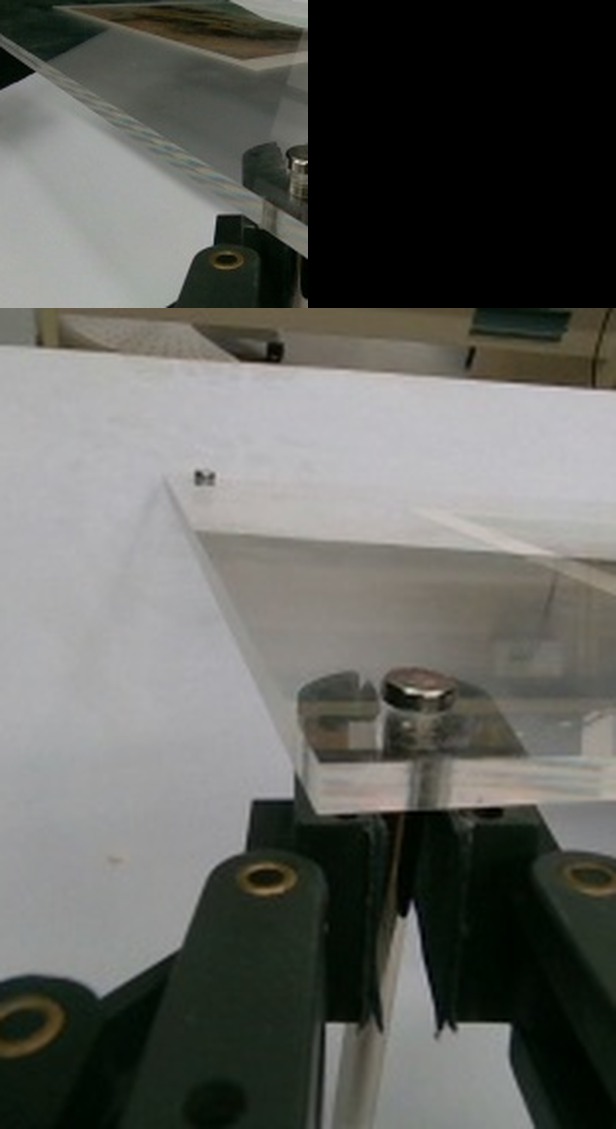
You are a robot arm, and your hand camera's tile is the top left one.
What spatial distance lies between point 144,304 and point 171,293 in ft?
0.038

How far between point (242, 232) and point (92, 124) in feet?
0.775

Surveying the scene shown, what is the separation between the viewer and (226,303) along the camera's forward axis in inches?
2.35

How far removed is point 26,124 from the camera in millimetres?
345

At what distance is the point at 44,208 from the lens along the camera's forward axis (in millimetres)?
251

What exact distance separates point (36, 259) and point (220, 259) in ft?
0.536

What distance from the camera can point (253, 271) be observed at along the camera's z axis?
67 millimetres

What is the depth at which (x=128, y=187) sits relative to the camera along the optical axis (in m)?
0.237

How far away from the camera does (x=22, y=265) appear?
219mm

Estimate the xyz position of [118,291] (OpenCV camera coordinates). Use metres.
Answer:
(-0.014, 0.057, 0.183)

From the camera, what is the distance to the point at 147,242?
0.652ft

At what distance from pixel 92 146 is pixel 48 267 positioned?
9.5cm

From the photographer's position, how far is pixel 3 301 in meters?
0.205

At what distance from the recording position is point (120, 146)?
0.900 feet

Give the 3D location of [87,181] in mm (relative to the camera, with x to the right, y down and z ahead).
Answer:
(-36, 16, 256)

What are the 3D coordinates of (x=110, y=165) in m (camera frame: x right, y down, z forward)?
(-0.023, 0.007, 0.261)
